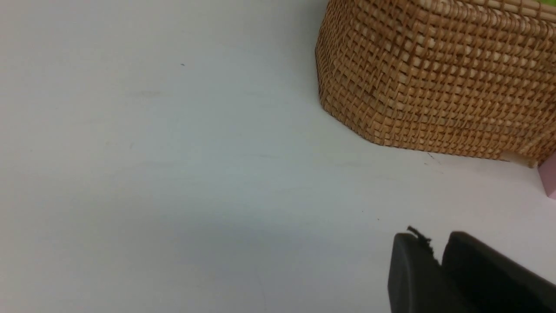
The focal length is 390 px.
Q1. Looking at this photo, what's the depth of point (131, 246), in cm? A rough figure will do. Answer in JSON.
A1. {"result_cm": 22}

Q2. Tell me the distance from the viewpoint to point (81, 164). (Unit: cm) A rough figure will do. Answer in JSON.
A2. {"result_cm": 25}

Q3. At what distance from the camera does point (368, 199) appear, in cm? A rough figure will do. Answer in JSON.
A3. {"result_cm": 28}

